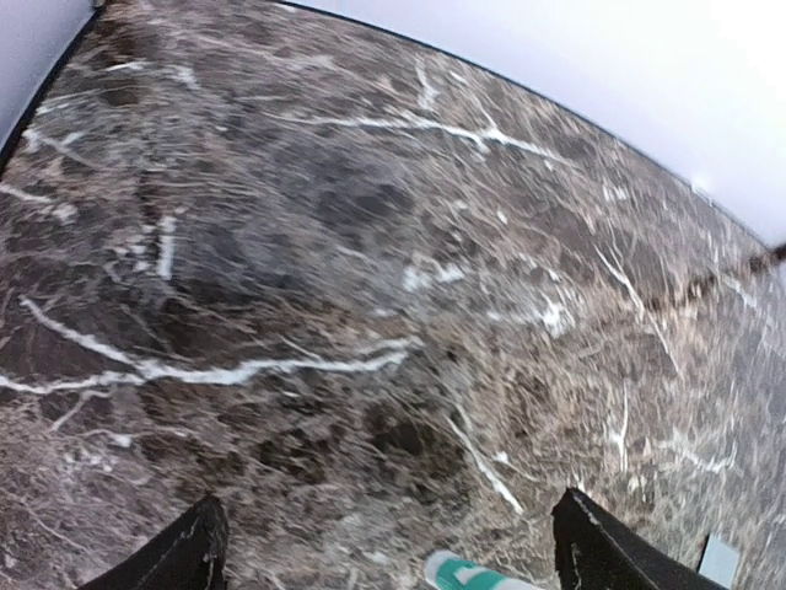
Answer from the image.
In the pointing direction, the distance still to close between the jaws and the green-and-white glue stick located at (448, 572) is 0.054 meters.
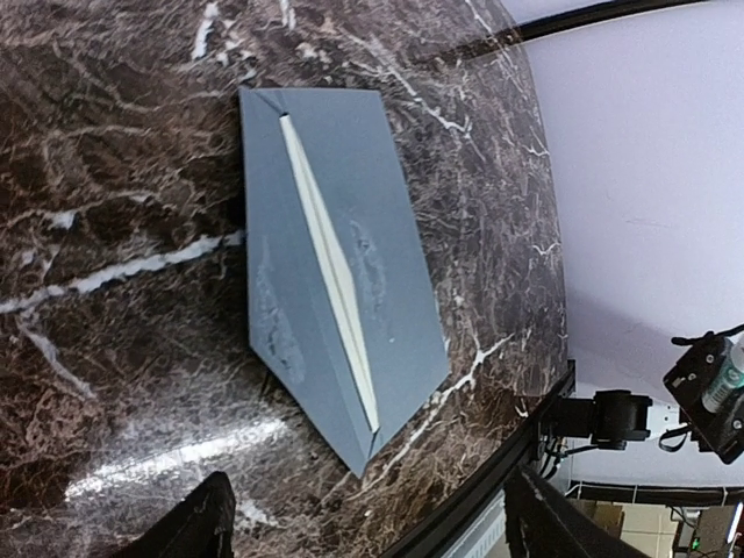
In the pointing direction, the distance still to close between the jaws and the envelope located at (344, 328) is 0.127 meters.
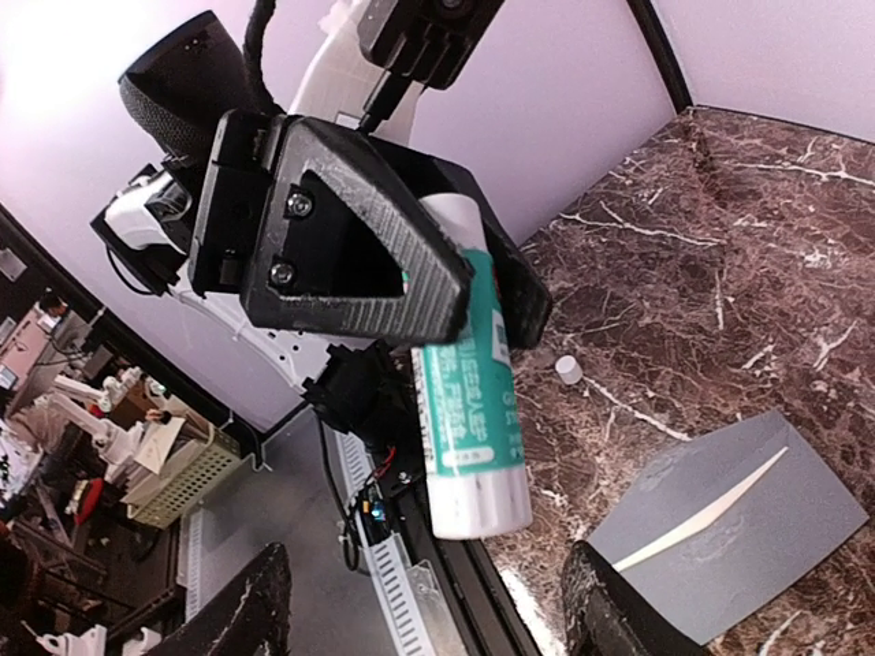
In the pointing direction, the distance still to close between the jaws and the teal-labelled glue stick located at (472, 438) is 0.016 meters.
